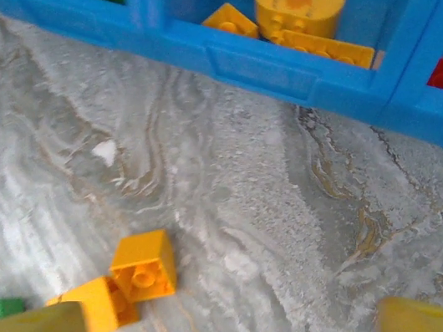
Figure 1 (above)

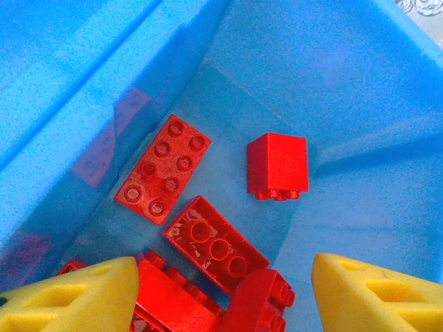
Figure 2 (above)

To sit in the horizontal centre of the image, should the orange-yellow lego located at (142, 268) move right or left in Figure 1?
Right

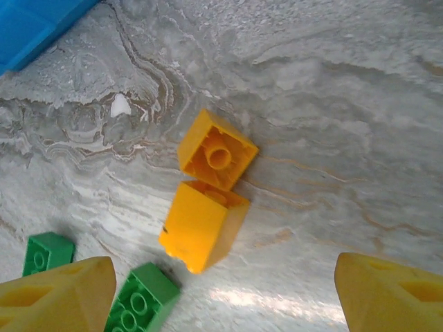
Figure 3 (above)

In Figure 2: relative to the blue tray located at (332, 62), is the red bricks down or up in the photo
Down

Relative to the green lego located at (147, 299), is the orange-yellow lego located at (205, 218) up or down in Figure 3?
Up

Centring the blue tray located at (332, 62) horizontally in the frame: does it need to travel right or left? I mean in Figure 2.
Left

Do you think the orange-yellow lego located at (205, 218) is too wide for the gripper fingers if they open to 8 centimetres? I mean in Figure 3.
No

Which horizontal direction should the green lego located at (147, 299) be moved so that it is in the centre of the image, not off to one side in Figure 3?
Right

